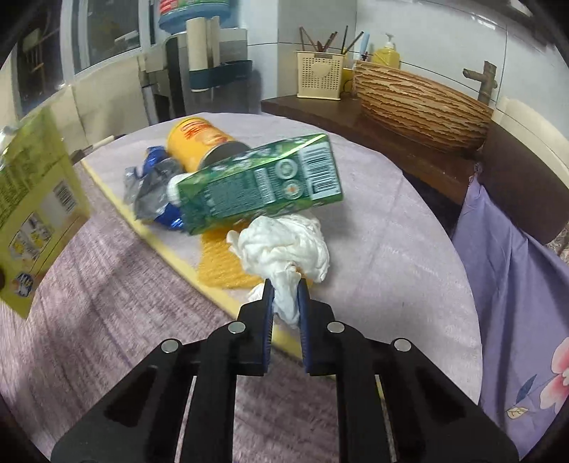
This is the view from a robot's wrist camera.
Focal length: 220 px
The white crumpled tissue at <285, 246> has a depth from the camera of 12.8 centimetres.
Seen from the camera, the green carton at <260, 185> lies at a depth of 12.6 centimetres.
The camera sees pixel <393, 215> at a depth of 21.1 centimetres.
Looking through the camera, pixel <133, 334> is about 12.2 centimetres away.
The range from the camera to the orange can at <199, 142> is 18.6 centimetres.
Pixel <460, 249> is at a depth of 28.9 centimetres.
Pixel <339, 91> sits 55.5 centimetres from the camera.
